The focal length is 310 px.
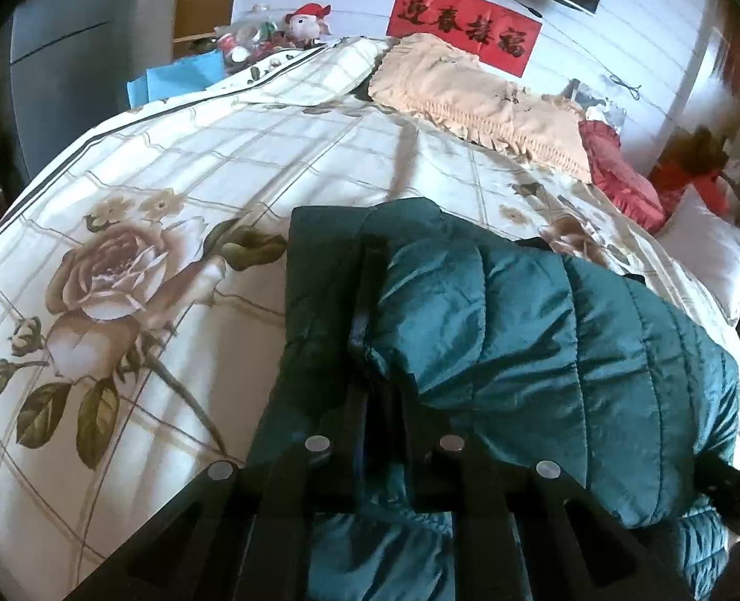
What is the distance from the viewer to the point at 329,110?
0.50m

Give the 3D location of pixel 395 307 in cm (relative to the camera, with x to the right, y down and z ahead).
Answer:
(1.1, 0.3, 13.0)

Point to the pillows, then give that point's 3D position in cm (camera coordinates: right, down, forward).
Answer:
(486,103), at (29.9, -51.9, 66.2)

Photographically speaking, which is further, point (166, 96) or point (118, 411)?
point (166, 96)

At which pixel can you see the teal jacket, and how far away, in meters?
[537, 342], 0.143 meters

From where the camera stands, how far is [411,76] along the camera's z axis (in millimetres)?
661

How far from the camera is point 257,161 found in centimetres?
32.7

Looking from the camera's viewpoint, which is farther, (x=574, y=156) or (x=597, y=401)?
(x=574, y=156)

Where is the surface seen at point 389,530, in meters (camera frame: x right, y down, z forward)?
(0.007, 0.093, 0.102)

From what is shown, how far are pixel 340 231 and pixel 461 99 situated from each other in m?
0.73

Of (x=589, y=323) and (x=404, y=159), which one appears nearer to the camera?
(x=589, y=323)

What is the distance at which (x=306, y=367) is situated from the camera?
134 mm

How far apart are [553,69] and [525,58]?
105mm

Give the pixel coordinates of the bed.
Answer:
[130, 292]

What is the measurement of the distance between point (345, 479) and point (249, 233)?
216 millimetres

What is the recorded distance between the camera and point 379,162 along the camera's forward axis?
366 millimetres

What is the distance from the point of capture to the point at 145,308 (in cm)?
18.0

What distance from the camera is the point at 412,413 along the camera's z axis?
88mm

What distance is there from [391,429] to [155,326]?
17.1 cm

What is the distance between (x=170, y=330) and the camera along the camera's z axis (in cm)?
16.8
